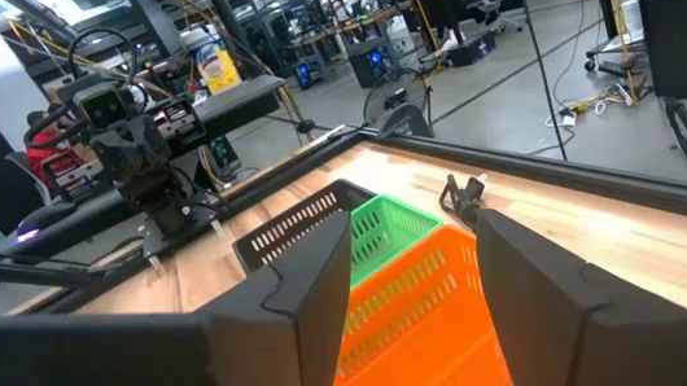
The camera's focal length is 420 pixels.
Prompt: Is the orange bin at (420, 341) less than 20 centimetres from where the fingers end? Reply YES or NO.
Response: NO

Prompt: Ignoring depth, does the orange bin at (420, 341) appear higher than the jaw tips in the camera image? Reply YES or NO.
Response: NO

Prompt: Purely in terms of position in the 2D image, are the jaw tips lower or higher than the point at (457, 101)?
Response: lower

